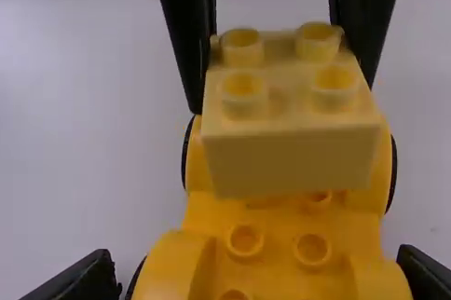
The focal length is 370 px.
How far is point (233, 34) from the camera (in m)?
0.08
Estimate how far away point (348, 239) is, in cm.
8.3
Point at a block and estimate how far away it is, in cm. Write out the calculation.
Pixel: (293, 124)
Endpoints: (202, 116), (373, 102)
Size in the image = √((373 - 202)² + (116 - 102)²) = 172 px
Physical size ≈ 3.2 cm
Distance = focal length · physical size / size in the image = 370 · 3.2 / 172 = 6.9 cm
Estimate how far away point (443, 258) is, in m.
0.11
